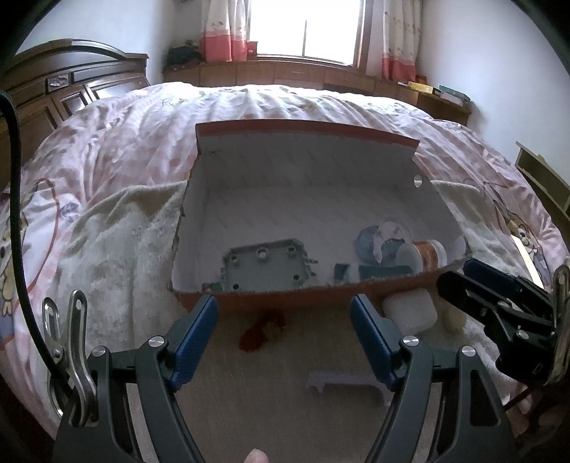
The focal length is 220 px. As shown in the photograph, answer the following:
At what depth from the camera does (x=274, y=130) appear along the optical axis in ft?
0.706

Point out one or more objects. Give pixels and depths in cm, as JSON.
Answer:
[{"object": "box", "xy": [285, 297], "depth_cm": 14.3}]

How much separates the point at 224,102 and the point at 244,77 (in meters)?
1.825

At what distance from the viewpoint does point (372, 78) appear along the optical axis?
1849 mm

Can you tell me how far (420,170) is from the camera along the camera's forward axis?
245mm

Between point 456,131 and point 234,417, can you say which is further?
point 456,131

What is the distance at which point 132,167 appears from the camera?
295mm

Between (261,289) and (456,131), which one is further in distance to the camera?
(456,131)

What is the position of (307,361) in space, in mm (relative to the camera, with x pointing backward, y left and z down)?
(-151, -17, 95)

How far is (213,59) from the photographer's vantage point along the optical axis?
5.261 feet

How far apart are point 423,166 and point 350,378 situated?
1.294 ft

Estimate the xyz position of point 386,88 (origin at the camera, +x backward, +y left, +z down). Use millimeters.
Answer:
(-1886, -1160, -1749)

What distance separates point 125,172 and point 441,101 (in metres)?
2.663

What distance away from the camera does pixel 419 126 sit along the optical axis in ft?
1.682

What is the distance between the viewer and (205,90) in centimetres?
93.6

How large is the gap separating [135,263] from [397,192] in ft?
1.155

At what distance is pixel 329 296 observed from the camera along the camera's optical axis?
0.503 ft

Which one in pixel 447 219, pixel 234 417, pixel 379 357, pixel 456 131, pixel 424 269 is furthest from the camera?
pixel 456 131
